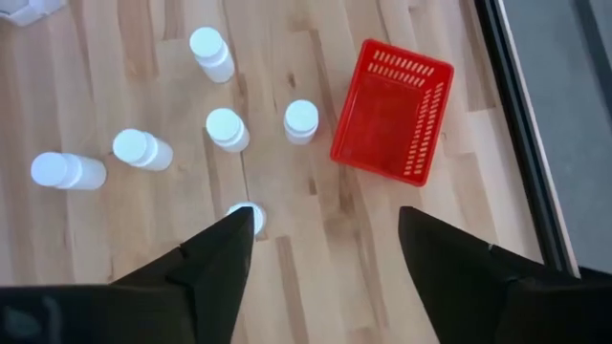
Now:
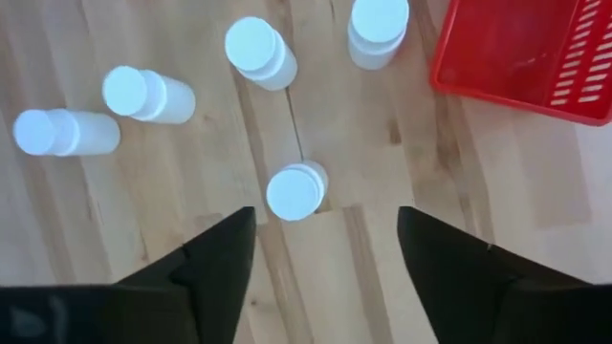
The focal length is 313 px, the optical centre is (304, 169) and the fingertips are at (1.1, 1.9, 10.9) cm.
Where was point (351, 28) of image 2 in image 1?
[285, 120]
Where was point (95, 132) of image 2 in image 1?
[91, 172]
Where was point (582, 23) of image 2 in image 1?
[417, 127]
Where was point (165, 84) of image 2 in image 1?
[157, 143]
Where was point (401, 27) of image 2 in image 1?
[315, 122]
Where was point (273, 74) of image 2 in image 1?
[235, 142]
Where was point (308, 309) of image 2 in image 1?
[246, 319]
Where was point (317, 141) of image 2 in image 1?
[260, 190]
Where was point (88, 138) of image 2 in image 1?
[86, 176]
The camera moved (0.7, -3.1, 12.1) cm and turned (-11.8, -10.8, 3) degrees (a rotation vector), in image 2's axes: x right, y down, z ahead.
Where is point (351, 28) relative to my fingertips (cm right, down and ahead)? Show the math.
Match in image 1: (285, 120)
Lens distortion: small
Corrected for the turn = (285, 120) rotated by (11.8, 10.8, -3) degrees = (341, 50)
Shift in y = 50 − 28 = 22 px
Pixels from centre = 50 − 169 = -119 px
Depth = (focal length × move down − pixels from centre × move ahead) / shift = (313 × (-3.1) − (-119) × 12.1) / 22 = (-970.3 − (-1439.9)) / 22 = 469.6 / 22 = 21.3 cm
Right of the camera ≈ 3.2 cm
Down from the camera ≈ -9.8 cm
From the fingertips = (right, down, depth) − fingertips = (3.2, -9.8, 21.3) − (1.1, 1.9, 10.9) = (2.1, -11.7, 10.4) cm
If I closed now, would that point be between the fingertips? no
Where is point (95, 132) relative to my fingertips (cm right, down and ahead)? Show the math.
Match in image 1: (91, 172)
Lens distortion: small
Corrected for the turn = (91, 172) rotated by (11.8, 10.8, -3) degrees = (165, 118)
Shift in x = 165 − 95 = 70 px
Pixels from centre = 165 − 304 = -139 px
Depth = (focal length × move right − pixels from centre × move ahead) / shift = (313 × 0.7 − (-139) × 12.1) / 70 = (219.1 − (-1681.9)) / 70 = 1901 / 70 = 27.2 cm
Right of the camera ≈ -18.5 cm
Down from the camera ≈ -3.3 cm
From the fingertips = (right, down, depth) − fingertips = (-18.5, -3.3, 27.2) − (1.1, 1.9, 10.9) = (-19.6, -5.2, 16.3) cm
If I closed now, would that point be between the fingertips? no
